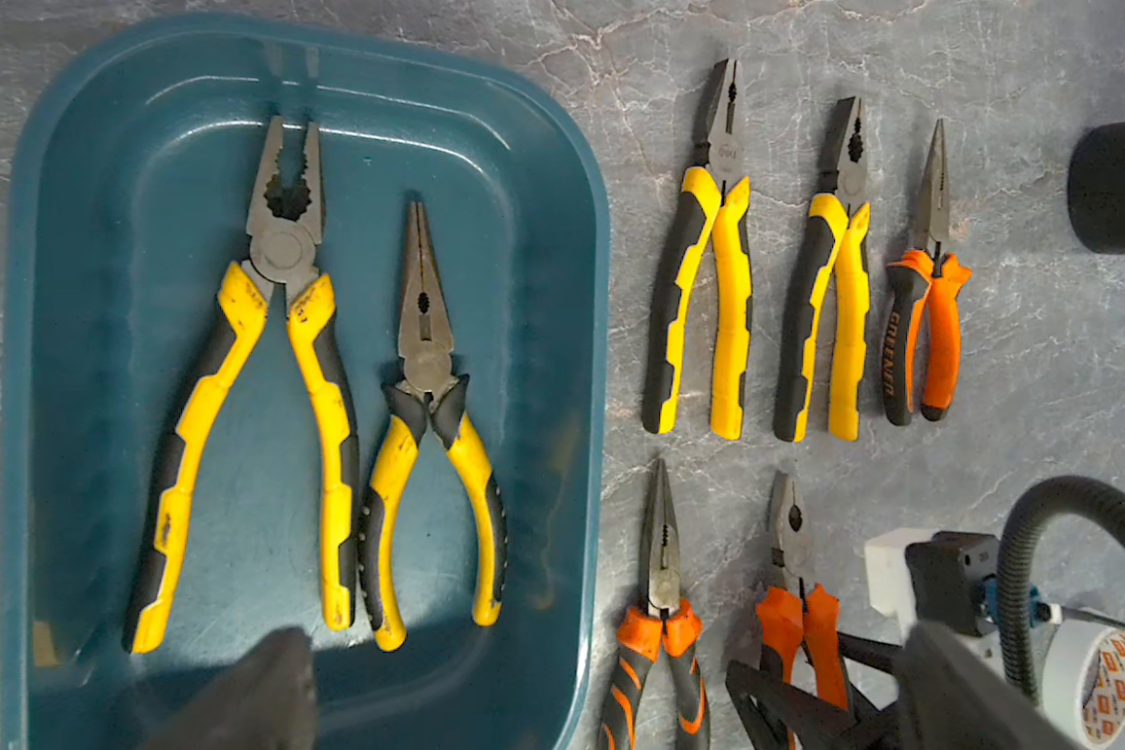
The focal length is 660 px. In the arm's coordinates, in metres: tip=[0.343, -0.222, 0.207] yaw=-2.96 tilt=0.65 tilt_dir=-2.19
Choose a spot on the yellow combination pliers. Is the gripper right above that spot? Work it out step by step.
Yellow combination pliers: pixel (282, 206)
Spot straight below the gripper: (365, 417)
Offset right in the image ~ -0.030 m
Offset up in the image ~ 0.076 m
Image right, in the arm's axes = (cos(yaw), sin(yaw)) = (cos(-2.96), sin(-2.96)) = (-0.984, -0.181)
Image up, in the arm's axes = (-sin(yaw), cos(yaw)) = (0.181, -0.984)
Move = offset right * image right + offset up * image up = -0.030 * (-0.984, -0.181) + 0.076 * (0.181, -0.984) = (0.043, -0.069) m
Target = tip + move = (0.343, -0.222) + (0.043, -0.069) = (0.386, -0.291) m
Distance to move = sqrt(0.043**2 + (-0.069)**2) = 0.081 m
Lined up (within 0.02 m)? 0.081 >= 0.02, so no
